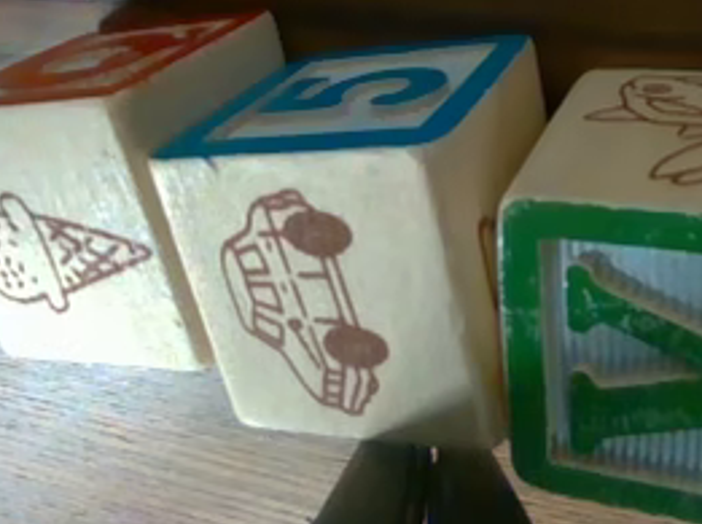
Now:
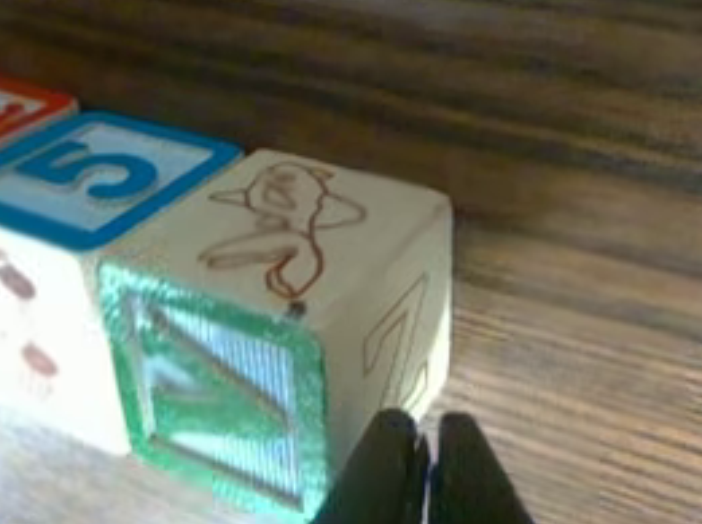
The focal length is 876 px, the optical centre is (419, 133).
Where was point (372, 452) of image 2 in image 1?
on the gripper
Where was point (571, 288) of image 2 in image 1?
out of view
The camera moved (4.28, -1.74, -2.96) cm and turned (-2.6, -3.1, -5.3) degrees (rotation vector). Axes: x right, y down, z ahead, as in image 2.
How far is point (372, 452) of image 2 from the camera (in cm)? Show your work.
Match in image 1: it moves with the camera, so can't triangulate
Depth by eye ~ 8.1 cm
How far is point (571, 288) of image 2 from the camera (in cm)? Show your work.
Match in image 1: out of view, so can't triangulate
Depth by eye ~ 10.5 cm
